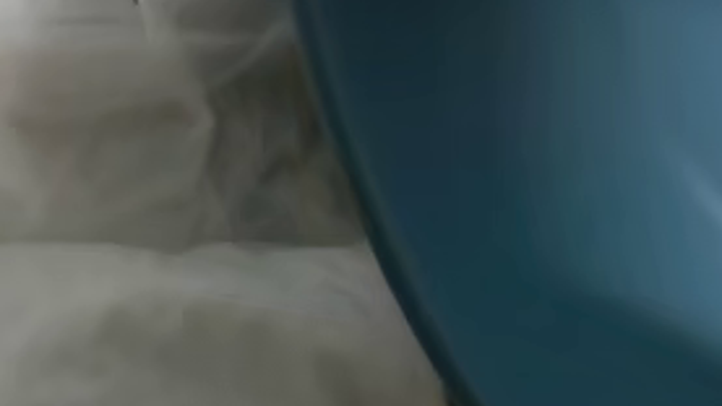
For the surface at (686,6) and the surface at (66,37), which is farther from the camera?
That's the surface at (686,6).
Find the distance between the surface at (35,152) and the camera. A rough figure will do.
9 cm.
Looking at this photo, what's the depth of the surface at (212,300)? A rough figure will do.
Estimated at 9 cm.
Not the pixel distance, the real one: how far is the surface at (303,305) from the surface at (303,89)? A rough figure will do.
Looks like 2 cm.
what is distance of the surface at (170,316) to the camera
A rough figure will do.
Looks like 9 cm.
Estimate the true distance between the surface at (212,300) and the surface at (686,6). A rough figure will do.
They're about 7 cm apart.
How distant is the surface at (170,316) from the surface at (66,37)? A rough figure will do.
My estimate is 3 cm.
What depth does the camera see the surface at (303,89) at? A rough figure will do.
The surface at (303,89) sits about 9 cm away.
